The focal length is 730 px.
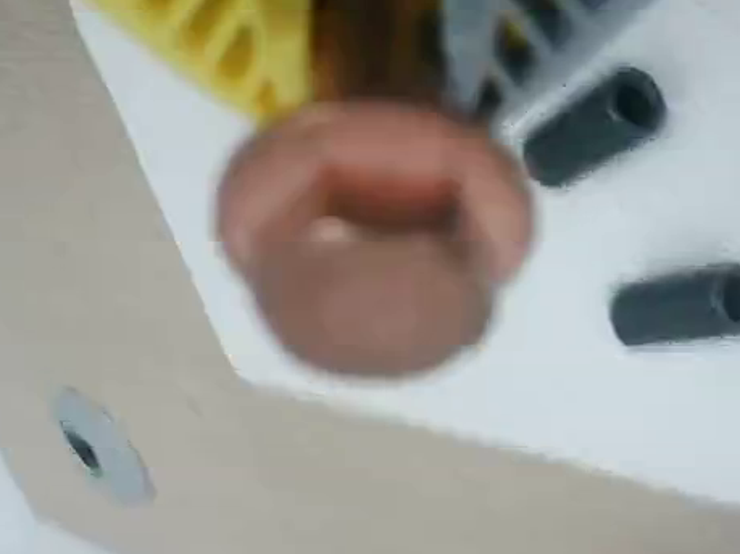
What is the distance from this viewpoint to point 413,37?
75 mm

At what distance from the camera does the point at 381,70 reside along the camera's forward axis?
0.073 m

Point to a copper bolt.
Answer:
(374, 237)

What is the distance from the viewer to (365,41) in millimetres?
74

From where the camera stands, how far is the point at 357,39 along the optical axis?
0.074 meters

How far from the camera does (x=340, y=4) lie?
0.249 ft

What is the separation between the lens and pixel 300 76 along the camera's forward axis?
0.076m

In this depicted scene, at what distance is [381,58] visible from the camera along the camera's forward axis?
0.240ft
